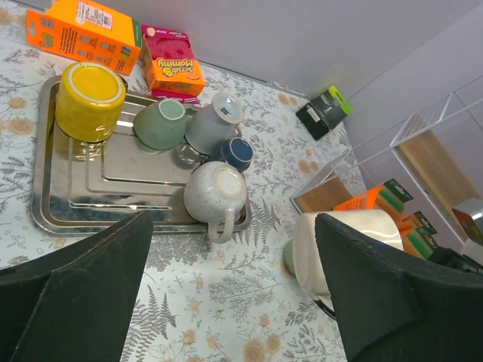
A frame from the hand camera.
Prompt: Which of the cream mug located at column 215, row 190 or the light green mug located at column 160, row 124 is nearest the gripper's fingertips?
A) the light green mug
B) the cream mug
Response: B

Prompt: How far ahead, along the approach direction, is the blue mug located at column 235, row 151 from the gripper fingers?
A) 41.3cm
B) 28.6cm
Response: B

